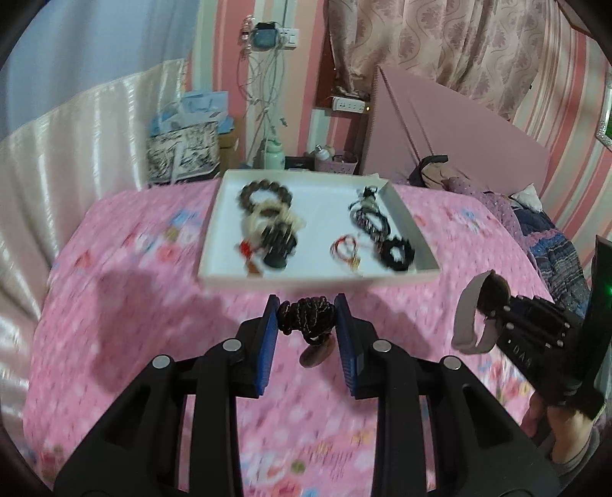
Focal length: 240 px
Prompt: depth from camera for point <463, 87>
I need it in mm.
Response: Somewhere near 849 mm.

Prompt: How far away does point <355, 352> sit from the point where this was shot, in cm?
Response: Around 7.3 cm.

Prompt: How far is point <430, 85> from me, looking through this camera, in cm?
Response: Roughly 81.8 cm.

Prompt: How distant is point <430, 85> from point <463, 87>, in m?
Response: Close to 0.272 m.

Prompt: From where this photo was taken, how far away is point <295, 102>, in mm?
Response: 898 mm from the camera.

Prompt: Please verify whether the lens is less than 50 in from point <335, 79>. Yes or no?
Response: yes

